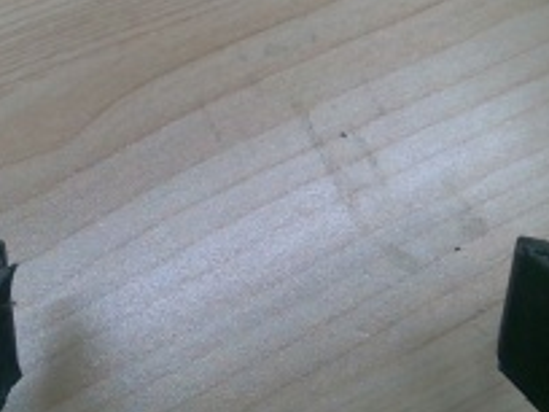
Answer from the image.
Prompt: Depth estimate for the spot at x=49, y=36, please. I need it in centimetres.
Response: Roughly 13.1 cm

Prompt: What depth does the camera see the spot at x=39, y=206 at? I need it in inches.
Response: Roughly 4.6 in

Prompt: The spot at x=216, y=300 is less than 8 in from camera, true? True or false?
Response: True

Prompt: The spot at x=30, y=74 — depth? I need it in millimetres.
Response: Roughly 127 mm

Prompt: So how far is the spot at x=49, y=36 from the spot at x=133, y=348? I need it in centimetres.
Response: Roughly 7.4 cm

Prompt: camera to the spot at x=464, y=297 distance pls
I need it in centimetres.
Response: Roughly 12.1 cm

